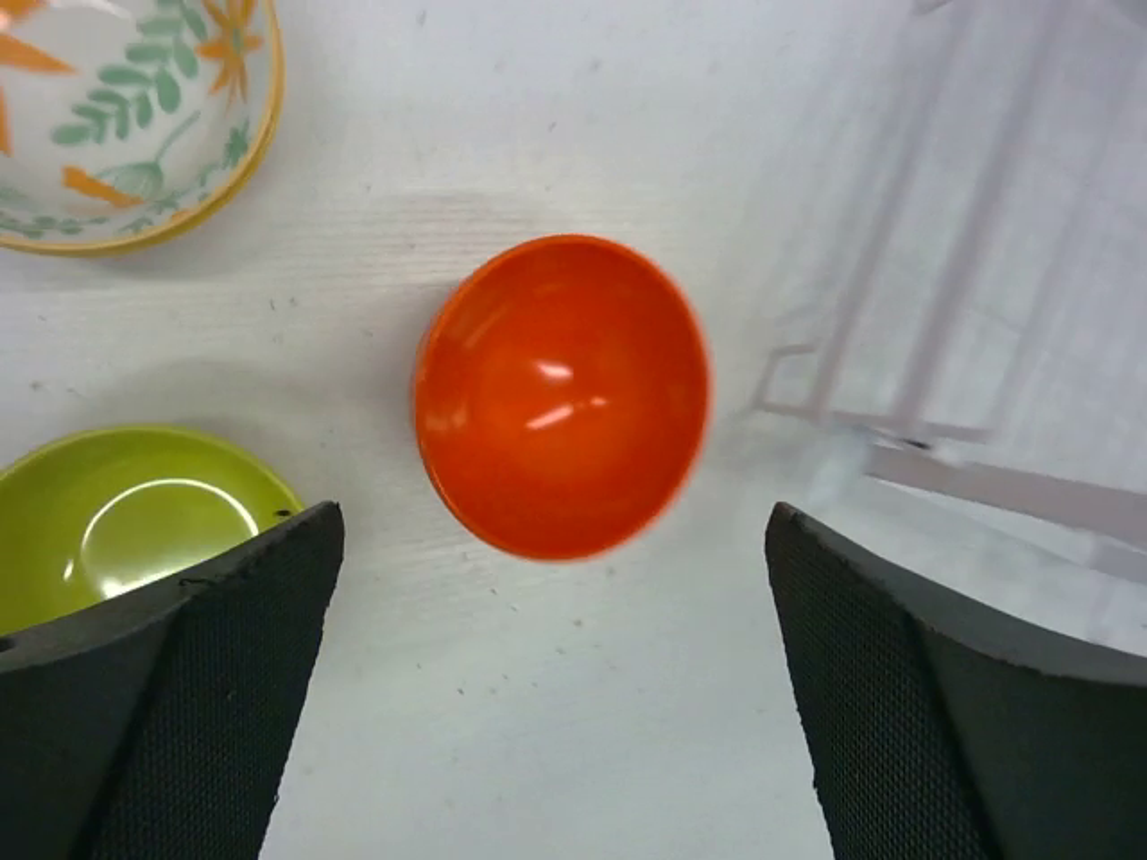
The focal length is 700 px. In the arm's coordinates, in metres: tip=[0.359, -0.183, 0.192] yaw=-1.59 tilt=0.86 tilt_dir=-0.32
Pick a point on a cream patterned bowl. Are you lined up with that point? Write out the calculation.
Cream patterned bowl: at (126, 108)
Spot straight below the gripper: (463, 496)
Offset right in the picture ~ -0.110 m
Offset up in the picture ~ 0.132 m
Picture right, in the arm's axes = (cos(yaw), sin(yaw)) = (cos(-1.59), sin(-1.59)) = (-0.019, -1.000)
Picture up, in the arm's axes = (-sin(yaw), cos(yaw)) = (1.000, -0.019)
Move = offset right * picture right + offset up * picture up = -0.110 * (-0.019, -1.000) + 0.132 * (1.000, -0.019) = (0.134, 0.107) m
Target = tip + move = (0.359, -0.183) + (0.134, 0.107) = (0.493, -0.076) m
Distance to move = sqrt(0.134**2 + 0.107**2) = 0.171 m
Lined up (within 0.02 m)? 0.171 >= 0.02, so no
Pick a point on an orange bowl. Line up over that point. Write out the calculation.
Orange bowl: at (561, 396)
Spot straight below the gripper: (463, 496)
Offset right in the picture ~ 0.048 m
Offset up in the picture ~ 0.035 m
Picture right, in the arm's axes = (cos(yaw), sin(yaw)) = (cos(-1.59), sin(-1.59)) = (-0.019, -1.000)
Picture up, in the arm's axes = (-sin(yaw), cos(yaw)) = (1.000, -0.019)
Move = offset right * picture right + offset up * picture up = 0.048 * (-0.019, -1.000) + 0.035 * (1.000, -0.019) = (0.034, -0.049) m
Target = tip + move = (0.359, -0.183) + (0.034, -0.049) = (0.393, -0.232) m
Distance to move = sqrt(0.034**2 + (-0.049)**2) = 0.060 m
Lined up to begin with (within 0.02 m)? 0.060 >= 0.02, so no
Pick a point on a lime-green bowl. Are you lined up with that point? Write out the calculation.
Lime-green bowl: at (126, 520)
Spot straight below the gripper: (463, 496)
Offset right in the picture ~ -0.117 m
Offset up in the picture ~ -0.013 m
Picture right, in the arm's axes = (cos(yaw), sin(yaw)) = (cos(-1.59), sin(-1.59)) = (-0.019, -1.000)
Picture up, in the arm's axes = (-sin(yaw), cos(yaw)) = (1.000, -0.019)
Move = offset right * picture right + offset up * picture up = -0.117 * (-0.019, -1.000) + (-0.013) * (1.000, -0.019) = (-0.011, 0.117) m
Target = tip + move = (0.359, -0.183) + (-0.011, 0.117) = (0.348, -0.066) m
Distance to move = sqrt((-0.011)**2 + 0.117**2) = 0.118 m
Lined up (within 0.02 m)? 0.118 >= 0.02, so no
